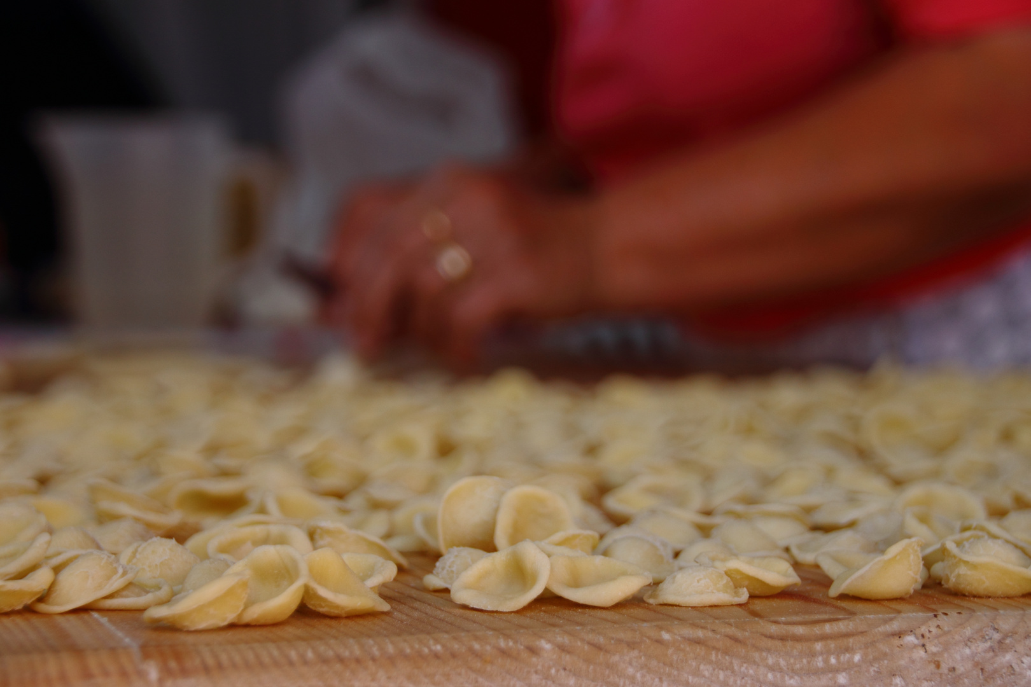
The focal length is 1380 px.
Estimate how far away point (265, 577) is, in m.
0.28
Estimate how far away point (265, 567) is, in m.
0.28
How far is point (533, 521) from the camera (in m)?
0.30
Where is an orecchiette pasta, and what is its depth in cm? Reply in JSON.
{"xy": [204, 605], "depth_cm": 27.5}
